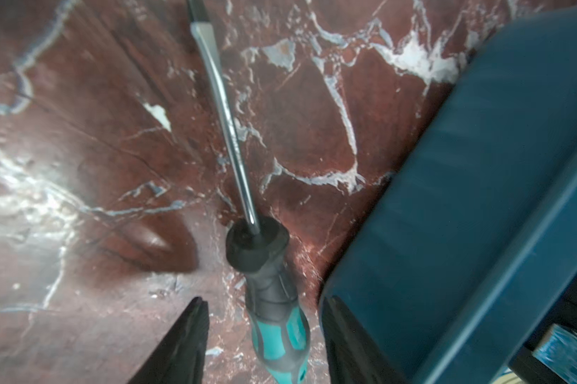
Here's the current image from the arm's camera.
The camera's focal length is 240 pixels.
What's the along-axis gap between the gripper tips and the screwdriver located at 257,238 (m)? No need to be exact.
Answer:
0.01 m
